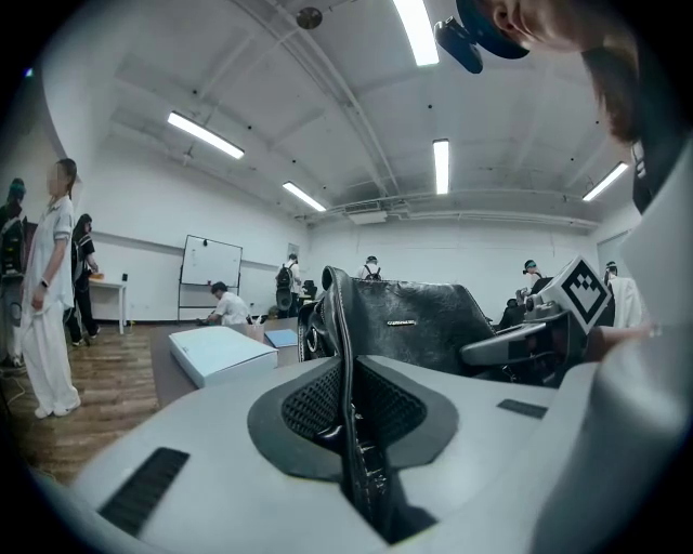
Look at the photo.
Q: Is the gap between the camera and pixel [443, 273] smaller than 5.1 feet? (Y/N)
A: N.
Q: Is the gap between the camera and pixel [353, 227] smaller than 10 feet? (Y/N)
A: N.
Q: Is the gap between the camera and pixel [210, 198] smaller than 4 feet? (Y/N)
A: N.
